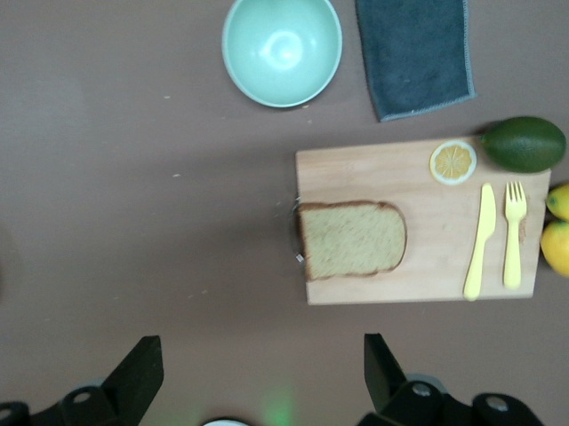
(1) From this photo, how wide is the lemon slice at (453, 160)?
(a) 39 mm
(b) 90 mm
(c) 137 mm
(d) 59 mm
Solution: d
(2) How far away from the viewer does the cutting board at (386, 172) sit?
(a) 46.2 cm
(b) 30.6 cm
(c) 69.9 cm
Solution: a
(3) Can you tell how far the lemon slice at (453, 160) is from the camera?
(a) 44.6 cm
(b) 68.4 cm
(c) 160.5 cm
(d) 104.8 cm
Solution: a
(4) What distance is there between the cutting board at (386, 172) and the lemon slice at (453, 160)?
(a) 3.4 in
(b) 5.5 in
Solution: a
